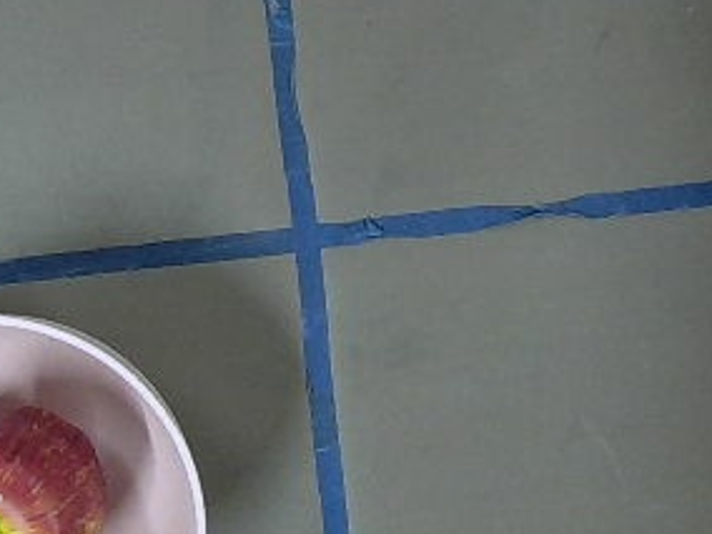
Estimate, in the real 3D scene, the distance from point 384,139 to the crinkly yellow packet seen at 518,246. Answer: I can't tell, because I don't see any crinkly yellow packet.
Find the apple and give the pixel. Answer: 3,510
Point to a bowl. Answer: 136,427
